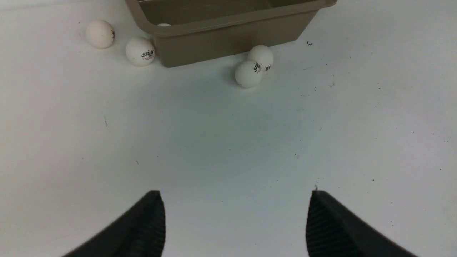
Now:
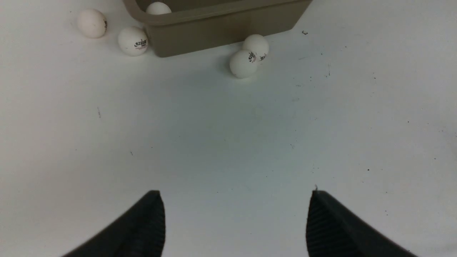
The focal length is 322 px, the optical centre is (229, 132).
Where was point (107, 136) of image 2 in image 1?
[114, 145]
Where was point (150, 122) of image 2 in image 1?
[156, 131]
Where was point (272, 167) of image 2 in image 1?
[277, 177]
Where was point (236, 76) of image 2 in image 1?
[241, 86]
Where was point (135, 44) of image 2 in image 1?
[142, 54]
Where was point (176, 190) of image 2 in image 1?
[182, 199]
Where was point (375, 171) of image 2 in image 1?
[380, 182]
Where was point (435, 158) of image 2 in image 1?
[440, 169]
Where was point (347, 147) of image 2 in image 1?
[352, 157]
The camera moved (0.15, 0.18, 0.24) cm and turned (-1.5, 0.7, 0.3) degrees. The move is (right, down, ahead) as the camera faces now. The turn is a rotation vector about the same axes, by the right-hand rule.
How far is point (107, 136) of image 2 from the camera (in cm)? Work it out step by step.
Same point in image 1: (114, 145)
Lens distortion: small
Corrected for the turn = (114, 145) rotated by (1.5, -0.7, -0.3) degrees = (110, 137)
Shift in x = 110 - 107 = 3 px, too small to triangulate
Depth by eye ≈ 38.1 cm
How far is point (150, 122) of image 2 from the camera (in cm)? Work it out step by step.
Same point in image 1: (156, 131)
Lens distortion: small
Corrected for the turn = (156, 131) rotated by (1.5, -0.7, -0.3) degrees = (152, 123)
Shift in x = 152 - 150 = 2 px, too small to triangulate
Depth by eye ≈ 40.1 cm
